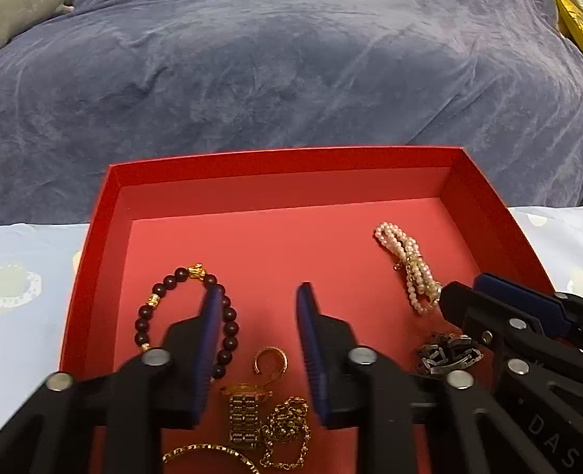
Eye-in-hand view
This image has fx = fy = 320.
Input: How far apart are the blue-covered sofa at (258, 35) and the spot at (333, 64) in real space, point to point? Write numbers in words.
Output: One hundred fifty millimetres
Input: please estimate depth for the blue-covered sofa at (258, 35)
Write numbers in words.
Output: Five hundred twelve millimetres
Input: I'd like the distance from the camera to the red tray at (279, 165). Write numbers in words.
Output: One hundred ninety-four millimetres
Input: Looking at this photo, would you say the spot at (333, 64) is nearer to the camera than the spot at (384, 298)? True or false?
Output: False
Input: Estimate depth: the spot at (179, 133). Write numbers in words.
Output: Five hundred ninety-four millimetres
Input: Give the depth of the spot at (280, 240) relative to the camera. Write numbers in words.
Output: Two hundred four millimetres
Input: How far into the scene is the spot at (505, 313), counting from the camera? Write numbers in words.
Output: One hundred four millimetres
Input: Please estimate how far the spot at (384, 298) lies from the red tray at (279, 165). Write numbers in words.
Output: One hundred one millimetres
